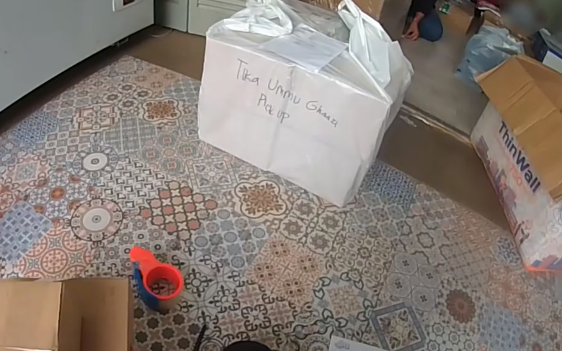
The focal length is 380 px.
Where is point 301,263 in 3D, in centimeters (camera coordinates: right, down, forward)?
(5.0, 20.5, 88.2)

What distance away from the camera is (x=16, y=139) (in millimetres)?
992

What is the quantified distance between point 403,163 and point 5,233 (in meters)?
1.218

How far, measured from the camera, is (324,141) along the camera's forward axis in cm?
92.8

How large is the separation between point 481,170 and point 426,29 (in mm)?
1257

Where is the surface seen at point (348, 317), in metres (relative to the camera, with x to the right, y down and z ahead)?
(0.156, 0.312, 0.803)

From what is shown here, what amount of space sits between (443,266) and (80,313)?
0.896 metres

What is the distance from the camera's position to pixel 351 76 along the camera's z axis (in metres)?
0.834

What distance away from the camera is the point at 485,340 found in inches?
32.12

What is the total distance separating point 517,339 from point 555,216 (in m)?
0.367

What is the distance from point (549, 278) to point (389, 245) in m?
0.640

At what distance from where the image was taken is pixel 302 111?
911 millimetres

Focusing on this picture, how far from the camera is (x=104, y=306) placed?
46.3 centimetres

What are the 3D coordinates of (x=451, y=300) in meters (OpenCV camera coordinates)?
(0.454, 0.306, 0.885)

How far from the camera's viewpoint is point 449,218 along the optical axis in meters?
1.108

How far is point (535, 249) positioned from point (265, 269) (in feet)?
2.809

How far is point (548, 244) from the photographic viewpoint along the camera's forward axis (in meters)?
0.937

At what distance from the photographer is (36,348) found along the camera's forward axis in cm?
31.9
